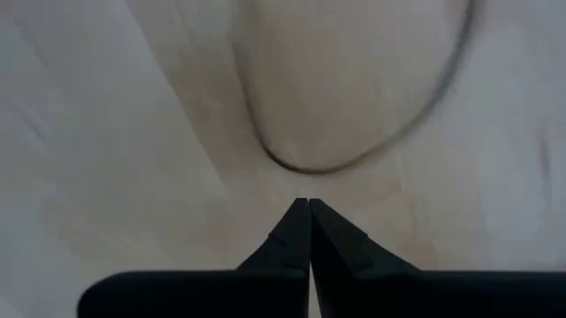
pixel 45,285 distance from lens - 153 millimeters
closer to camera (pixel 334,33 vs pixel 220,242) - Pixel 334,33
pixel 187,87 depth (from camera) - 129 millimeters
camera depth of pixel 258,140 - 140 millimeters
